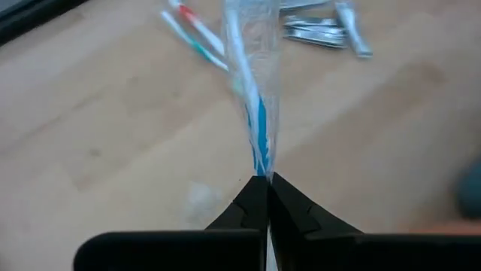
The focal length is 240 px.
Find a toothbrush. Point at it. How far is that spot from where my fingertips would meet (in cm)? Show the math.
Where the fingertips would meet: pixel (264, 180), depth ≈ 11.0 cm
Toothbrush: pixel (194, 44), depth ≈ 30.2 cm
Ahead = object depth - fingertip depth = 30.2 - 11.0 = 19.2 cm
Right of the fingertips ≈ -7.0 cm
Down from the fingertips ≈ -13.5 cm
Straight-line distance = √(ahead² + right² + down²) = √(19.2² + (-7.0)² + (-13.5)²) = 24.5 cm
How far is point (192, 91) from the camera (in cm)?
29.1
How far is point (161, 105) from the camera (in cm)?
28.3
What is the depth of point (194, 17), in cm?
31.1
